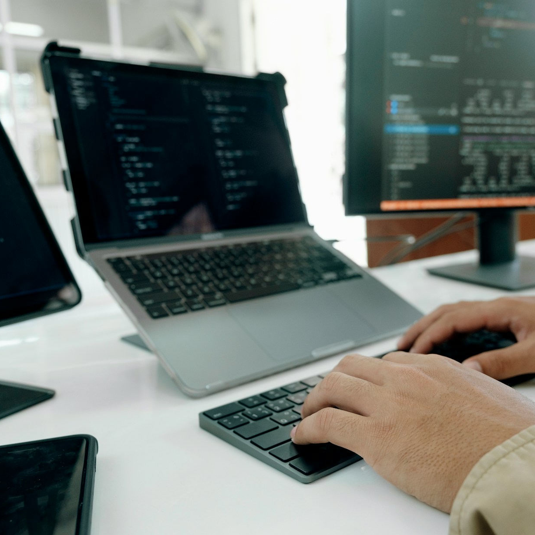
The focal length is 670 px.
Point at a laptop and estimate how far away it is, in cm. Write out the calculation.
Position in the image: (206, 221)
Edges: (52, 44), (316, 358)
Size in the image = √((316 - 52)² + (358 - 44)²) = 410 px
Actual size ≈ 44.4 cm
Depth = focal length × actual size / size in the image = 670 × 44.4 / 410 = 72.6 cm
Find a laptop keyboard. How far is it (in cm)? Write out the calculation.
Position in the image: (228, 274)
Edges: (126, 284), (356, 271)
Size in the image = √((356 - 126)² + (284 - 271)²) = 230 px
Actual size ≈ 24.7 cm
Depth = focal length × actual size / size in the image = 670 × 24.7 / 230 = 72.0 cm
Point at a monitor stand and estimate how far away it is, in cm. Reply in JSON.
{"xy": [508, 260], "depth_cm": 102.4}
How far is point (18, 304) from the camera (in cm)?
59.9
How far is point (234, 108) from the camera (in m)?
0.818
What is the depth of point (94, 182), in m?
0.701
